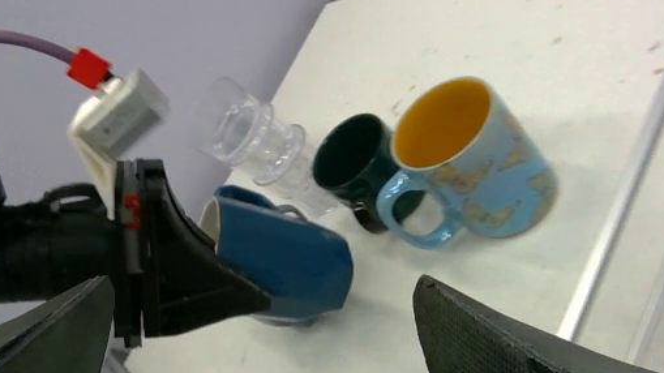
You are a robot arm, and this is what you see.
### If the light blue mug @ 482,166 is tapped gently on its right side as the camera sees it, so it shifts a bit, are the dark blue mug @ 285,253 and the light blue mug @ 482,166 closer together or further apart afterwards?
closer together

### Measuring distance in pixels from the image's bottom edge, which of the dark blue mug @ 285,253 or the light blue mug @ 482,166 is farther?
the light blue mug

### Would shifting the dark blue mug @ 285,253 to the right, in the camera's view, reduce its clearance from the light blue mug @ 482,166?
yes

